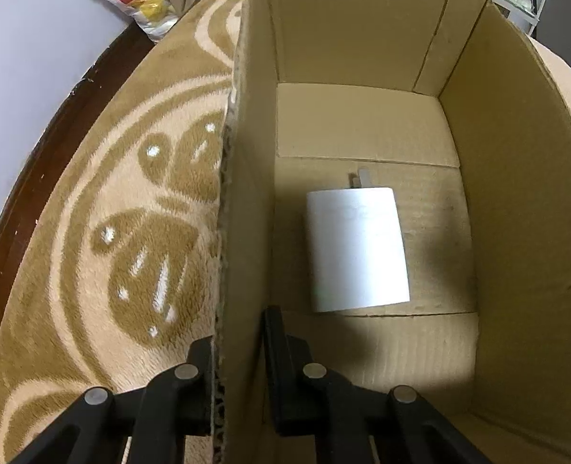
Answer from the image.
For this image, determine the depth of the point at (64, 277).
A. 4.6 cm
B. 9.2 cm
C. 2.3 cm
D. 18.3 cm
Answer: D. 18.3 cm
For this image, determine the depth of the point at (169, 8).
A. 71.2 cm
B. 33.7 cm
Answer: A. 71.2 cm
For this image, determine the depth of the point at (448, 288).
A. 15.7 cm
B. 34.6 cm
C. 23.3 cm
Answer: A. 15.7 cm
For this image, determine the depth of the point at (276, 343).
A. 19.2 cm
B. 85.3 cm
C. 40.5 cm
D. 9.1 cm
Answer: D. 9.1 cm
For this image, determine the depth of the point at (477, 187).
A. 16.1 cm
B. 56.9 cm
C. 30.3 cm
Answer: A. 16.1 cm
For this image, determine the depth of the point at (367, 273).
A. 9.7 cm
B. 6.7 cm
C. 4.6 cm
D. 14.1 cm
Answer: D. 14.1 cm
